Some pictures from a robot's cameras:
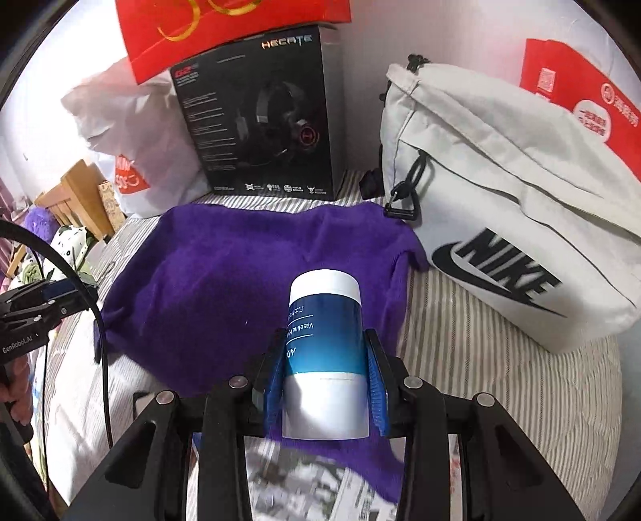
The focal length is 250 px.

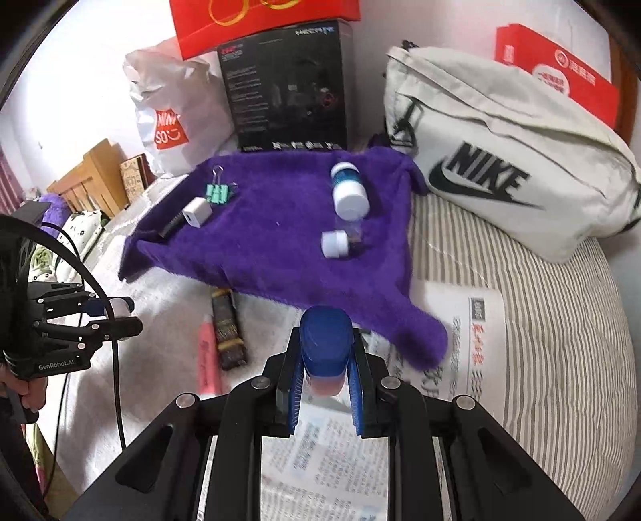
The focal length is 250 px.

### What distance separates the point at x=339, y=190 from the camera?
About 9.9 in.

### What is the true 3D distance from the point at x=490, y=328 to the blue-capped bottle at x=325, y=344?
About 6.0 in.

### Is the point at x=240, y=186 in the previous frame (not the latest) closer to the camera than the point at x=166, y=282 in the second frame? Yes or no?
No.

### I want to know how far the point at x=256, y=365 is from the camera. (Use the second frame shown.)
About 7.1 in.

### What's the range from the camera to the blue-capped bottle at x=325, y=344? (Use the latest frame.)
About 3.8 in.

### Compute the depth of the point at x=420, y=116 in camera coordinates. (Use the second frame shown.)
About 9.0 in.

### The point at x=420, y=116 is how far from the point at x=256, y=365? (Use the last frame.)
About 12.0 in.

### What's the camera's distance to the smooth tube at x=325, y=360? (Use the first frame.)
About 3.4 in.

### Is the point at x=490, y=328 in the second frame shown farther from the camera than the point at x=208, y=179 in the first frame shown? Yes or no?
No.

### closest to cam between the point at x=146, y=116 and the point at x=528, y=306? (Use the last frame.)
The point at x=528, y=306.

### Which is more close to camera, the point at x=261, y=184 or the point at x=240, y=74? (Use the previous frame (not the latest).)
The point at x=240, y=74.

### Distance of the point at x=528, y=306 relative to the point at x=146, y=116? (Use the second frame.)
About 26.4 in.

